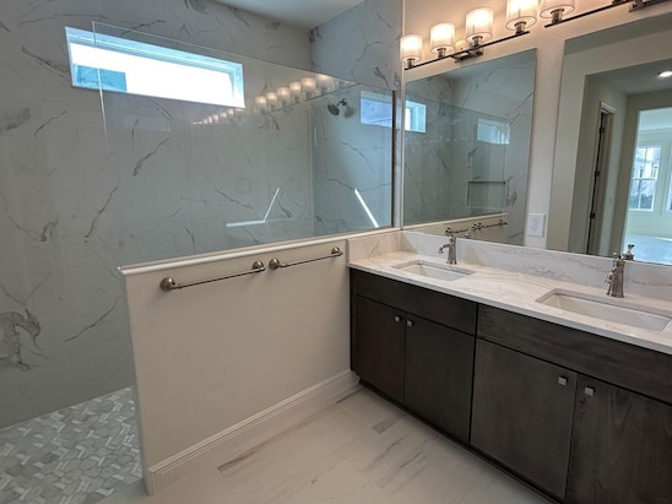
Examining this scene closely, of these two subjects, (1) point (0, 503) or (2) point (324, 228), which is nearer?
(1) point (0, 503)

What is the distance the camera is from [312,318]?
207 centimetres

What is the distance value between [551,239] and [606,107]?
63 cm

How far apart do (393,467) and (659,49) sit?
83.5 inches

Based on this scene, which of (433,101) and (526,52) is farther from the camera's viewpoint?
(433,101)

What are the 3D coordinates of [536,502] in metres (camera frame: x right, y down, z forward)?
(0.84, 1.05, 1.53)

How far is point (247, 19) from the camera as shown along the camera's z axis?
2511 mm

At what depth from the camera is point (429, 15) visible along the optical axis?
2.08 m

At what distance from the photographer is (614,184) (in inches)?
60.9

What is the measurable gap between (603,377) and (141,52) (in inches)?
98.8

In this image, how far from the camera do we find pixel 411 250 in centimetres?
244

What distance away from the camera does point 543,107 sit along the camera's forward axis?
5.67 feet

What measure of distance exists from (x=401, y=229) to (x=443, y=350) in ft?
3.13

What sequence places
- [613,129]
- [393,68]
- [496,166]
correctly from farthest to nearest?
[393,68], [496,166], [613,129]

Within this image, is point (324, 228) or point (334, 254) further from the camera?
point (324, 228)

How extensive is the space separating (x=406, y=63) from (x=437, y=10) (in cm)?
32

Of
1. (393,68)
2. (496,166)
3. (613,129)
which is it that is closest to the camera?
(613,129)

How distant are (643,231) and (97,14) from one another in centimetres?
297

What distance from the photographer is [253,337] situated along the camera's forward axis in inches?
72.1

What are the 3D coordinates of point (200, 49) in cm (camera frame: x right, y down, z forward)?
(-78, -116, 196)

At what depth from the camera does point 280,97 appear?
8.16ft

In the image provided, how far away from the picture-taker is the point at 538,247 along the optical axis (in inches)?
71.2

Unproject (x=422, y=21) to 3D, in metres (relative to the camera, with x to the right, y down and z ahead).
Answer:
(0.54, -1.44, 2.14)
